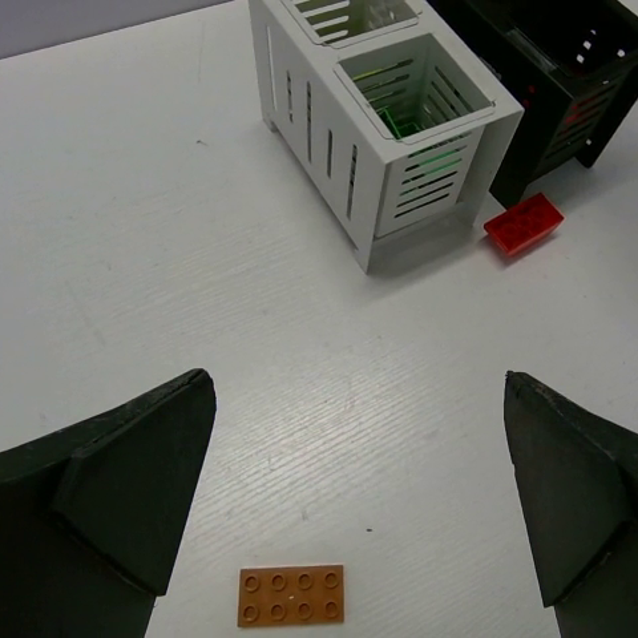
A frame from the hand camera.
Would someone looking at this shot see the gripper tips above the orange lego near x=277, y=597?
Yes.

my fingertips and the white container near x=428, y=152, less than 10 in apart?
yes

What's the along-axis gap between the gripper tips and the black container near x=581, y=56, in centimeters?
Something like 36.5 cm.

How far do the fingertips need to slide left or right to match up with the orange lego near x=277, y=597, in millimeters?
It's 54 mm to the left.

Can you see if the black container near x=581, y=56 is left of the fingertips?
no

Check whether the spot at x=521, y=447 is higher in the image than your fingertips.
No.

